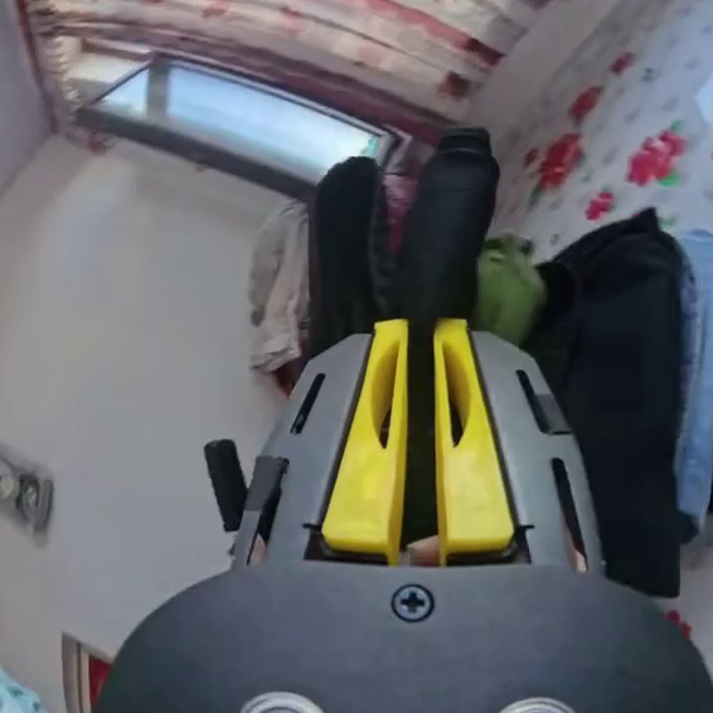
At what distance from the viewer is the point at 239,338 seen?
179.1 cm

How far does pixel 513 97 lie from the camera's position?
3.348 feet

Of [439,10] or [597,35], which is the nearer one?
[597,35]

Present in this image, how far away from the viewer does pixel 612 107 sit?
63.8 cm

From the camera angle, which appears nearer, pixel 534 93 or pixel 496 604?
pixel 496 604

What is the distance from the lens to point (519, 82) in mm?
958

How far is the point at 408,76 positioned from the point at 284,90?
584 millimetres

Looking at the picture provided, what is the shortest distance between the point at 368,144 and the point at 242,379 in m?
1.313

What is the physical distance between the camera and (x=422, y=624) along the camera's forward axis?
0.165 ft

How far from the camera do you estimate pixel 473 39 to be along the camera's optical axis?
2.961ft

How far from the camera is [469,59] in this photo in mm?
978

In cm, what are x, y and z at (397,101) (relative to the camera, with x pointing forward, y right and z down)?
(123.5, 14.5, -105.7)

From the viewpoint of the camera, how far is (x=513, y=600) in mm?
50

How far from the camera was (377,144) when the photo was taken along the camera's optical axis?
1497 mm

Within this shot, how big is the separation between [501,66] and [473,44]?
13.4cm

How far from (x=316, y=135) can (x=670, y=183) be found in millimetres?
1526

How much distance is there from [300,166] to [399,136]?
18.58 inches

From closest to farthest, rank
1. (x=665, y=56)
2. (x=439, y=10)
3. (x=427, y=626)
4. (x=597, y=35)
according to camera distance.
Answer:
(x=427, y=626)
(x=665, y=56)
(x=597, y=35)
(x=439, y=10)

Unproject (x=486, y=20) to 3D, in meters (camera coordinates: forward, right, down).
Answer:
(0.819, 0.414, -1.154)

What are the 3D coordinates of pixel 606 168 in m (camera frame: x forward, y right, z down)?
(0.639, 0.596, -0.451)

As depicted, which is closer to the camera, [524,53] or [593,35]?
[593,35]

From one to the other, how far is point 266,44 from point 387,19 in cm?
54.0

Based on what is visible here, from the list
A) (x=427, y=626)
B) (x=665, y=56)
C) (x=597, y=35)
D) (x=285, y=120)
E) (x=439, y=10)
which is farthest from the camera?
(x=285, y=120)
